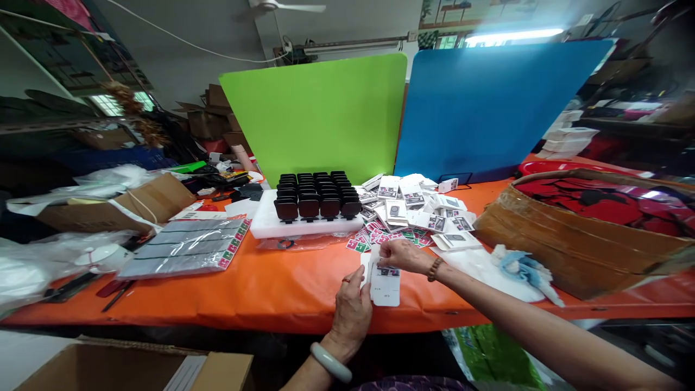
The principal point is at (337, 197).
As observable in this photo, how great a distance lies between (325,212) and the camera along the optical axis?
1.761 ft

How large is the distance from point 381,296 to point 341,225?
0.876ft

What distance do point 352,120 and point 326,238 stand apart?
0.556 metres

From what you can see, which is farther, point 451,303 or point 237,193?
point 237,193

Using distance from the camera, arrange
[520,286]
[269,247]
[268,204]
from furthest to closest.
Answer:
[268,204], [269,247], [520,286]

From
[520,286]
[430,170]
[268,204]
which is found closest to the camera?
[520,286]

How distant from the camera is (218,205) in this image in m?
0.854

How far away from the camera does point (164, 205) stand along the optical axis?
0.717m

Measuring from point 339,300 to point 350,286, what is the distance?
0.032 m

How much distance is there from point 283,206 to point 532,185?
64.2 centimetres

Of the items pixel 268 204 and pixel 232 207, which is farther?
pixel 232 207

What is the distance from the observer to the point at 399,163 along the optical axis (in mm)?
735

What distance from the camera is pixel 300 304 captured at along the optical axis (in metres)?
0.400

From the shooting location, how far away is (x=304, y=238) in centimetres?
57.1

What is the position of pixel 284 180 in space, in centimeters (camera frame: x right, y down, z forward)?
(-19.3, -8.4, 62.9)

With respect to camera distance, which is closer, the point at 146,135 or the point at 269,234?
the point at 269,234

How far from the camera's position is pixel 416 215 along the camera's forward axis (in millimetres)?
546

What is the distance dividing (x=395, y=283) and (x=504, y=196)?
0.378 metres

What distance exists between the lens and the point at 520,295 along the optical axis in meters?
0.368

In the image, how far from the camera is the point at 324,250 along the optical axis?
0.532 meters

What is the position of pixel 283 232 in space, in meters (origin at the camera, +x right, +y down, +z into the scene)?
(-0.164, 0.142, 0.530)

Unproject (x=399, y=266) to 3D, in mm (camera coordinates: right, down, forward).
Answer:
(109, 161, 306)

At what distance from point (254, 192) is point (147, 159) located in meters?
1.734
